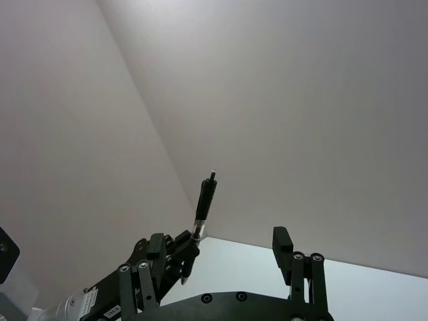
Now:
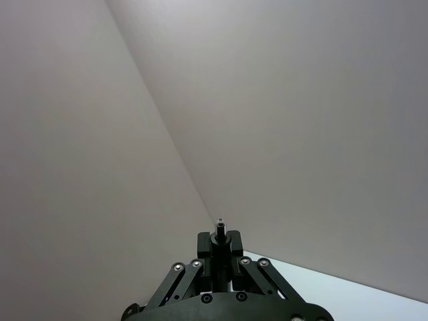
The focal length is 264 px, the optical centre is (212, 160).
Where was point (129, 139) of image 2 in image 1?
[122, 138]
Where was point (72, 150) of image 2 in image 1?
[71, 147]
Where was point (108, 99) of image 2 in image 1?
[103, 102]
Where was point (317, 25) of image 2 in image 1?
[277, 50]
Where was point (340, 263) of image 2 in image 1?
[301, 241]
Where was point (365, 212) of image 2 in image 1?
[317, 195]
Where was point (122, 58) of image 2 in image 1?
[117, 66]
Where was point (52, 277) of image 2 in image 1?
[50, 260]
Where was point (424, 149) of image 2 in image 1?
[352, 143]
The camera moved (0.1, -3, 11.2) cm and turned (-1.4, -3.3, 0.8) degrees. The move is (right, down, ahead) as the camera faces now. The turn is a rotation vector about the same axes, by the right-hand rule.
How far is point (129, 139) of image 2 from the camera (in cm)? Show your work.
In image 1: (122, 138)
Lens distortion: small
Corrected for the turn = (122, 138) rotated by (1.4, 3.3, -0.8) degrees = (138, 133)
Disparity in x = 138 - 129 = 9 px, too small to triangulate
Estimated depth: about 89.4 cm
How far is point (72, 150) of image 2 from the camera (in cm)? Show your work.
In image 1: (71, 147)
Lens distortion: small
Corrected for the turn = (71, 147) rotated by (1.4, 3.3, -0.8) degrees = (90, 143)
Disparity in x = 90 - 72 = 18 px
Pixels from centre = 90 - 212 = -122 px
Depth = (focal length * move right - pixels from centre * move ahead) / disparity = (264 * 0.1 - (-122) * 11.2) / 18 = (26.4 - (-1366.4)) / 18 = 1392.8 / 18 = 77.4 cm
